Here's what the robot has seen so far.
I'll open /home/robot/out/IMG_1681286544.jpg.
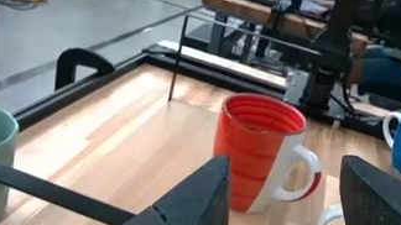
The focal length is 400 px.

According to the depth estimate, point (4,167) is 208 millimeters from the camera.
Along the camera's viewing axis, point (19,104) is 2382 millimeters out.
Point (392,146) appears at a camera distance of 672 millimeters.
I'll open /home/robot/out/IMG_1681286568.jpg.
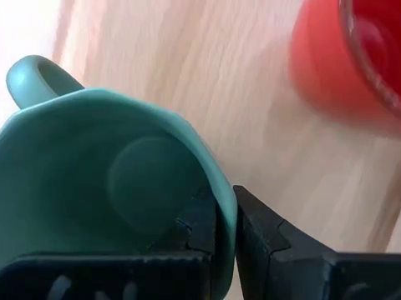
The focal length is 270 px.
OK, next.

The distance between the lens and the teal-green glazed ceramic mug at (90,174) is 134 millimeters.
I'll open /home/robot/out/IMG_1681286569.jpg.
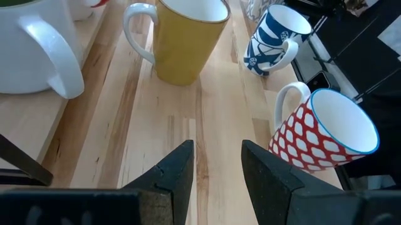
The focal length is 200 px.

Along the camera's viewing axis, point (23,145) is 166 millimeters out.
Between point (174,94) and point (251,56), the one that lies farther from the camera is point (251,56).
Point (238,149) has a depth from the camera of 284 millimeters.
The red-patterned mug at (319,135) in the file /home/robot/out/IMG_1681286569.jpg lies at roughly 207 millimeters from the camera.
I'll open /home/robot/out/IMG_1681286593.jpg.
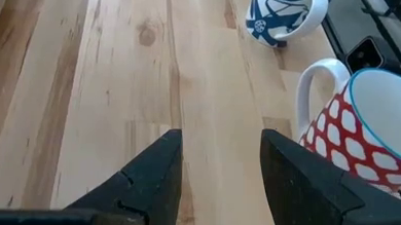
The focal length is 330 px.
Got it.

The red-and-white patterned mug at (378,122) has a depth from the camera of 267 millimeters.
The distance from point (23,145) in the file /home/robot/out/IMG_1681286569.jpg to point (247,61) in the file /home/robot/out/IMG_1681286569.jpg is 348 millimeters.
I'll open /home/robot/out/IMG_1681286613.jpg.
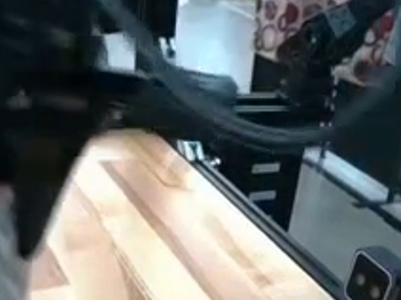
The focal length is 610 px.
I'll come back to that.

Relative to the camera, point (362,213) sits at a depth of 2462 millimeters.
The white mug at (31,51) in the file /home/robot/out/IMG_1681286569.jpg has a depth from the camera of 154 millimeters.
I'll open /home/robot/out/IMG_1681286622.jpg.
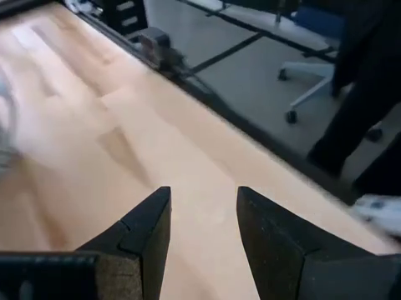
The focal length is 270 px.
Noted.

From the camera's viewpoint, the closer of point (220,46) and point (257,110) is point (257,110).
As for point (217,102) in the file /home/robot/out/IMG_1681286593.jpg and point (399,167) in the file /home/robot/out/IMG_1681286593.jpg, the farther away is point (217,102) in the file /home/robot/out/IMG_1681286593.jpg.
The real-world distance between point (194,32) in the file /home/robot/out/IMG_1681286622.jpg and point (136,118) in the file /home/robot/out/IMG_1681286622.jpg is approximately 1995 millimeters.
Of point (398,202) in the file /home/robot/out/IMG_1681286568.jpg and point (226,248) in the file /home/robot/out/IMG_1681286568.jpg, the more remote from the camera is point (398,202) in the file /home/robot/out/IMG_1681286568.jpg.
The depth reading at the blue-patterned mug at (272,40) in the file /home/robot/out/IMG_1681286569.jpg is 327 millimeters.
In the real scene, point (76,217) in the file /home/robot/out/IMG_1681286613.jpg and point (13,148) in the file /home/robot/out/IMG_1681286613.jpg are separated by 293 millimeters, point to point.
